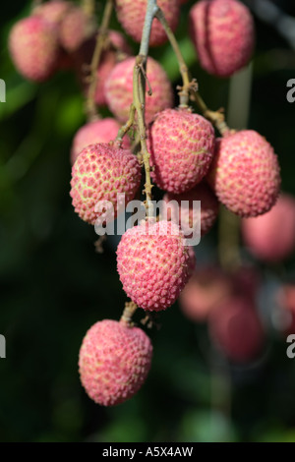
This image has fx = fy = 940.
- What's the distance from my viewpoint to the spot at pixel <162, 124>? No need to be exact.
- 394 millimeters.
- How far off is the fruit stem @ <180, 61> from whoever took this picture? No need to be exact.
- 408 millimeters.
- Camera distance of the red lychee fruit @ <153, 264>? No need to be exact.
- 366 millimeters.
- depth of the spot at pixel <246, 177>
No need to be exact.
- 414 millimeters.
- What depth would a depth sensor at the camera report for the spot at pixel <148, 255>? No need to be exact.
- 367 millimeters.
- Tell me the distance between the fruit stem @ <180, 61> and the red lychee fruit @ <153, 264>. No need to be exact.
- 97 millimeters.
- Taking 600 millimeters as the threshold, is the spot at pixel <77, 173> beyond it from the camera?
- No.
- I want to know how far the spot at pixel <148, 255> is from the spot at pixel <246, 177>. No need to be exact.
- 72 millimeters.
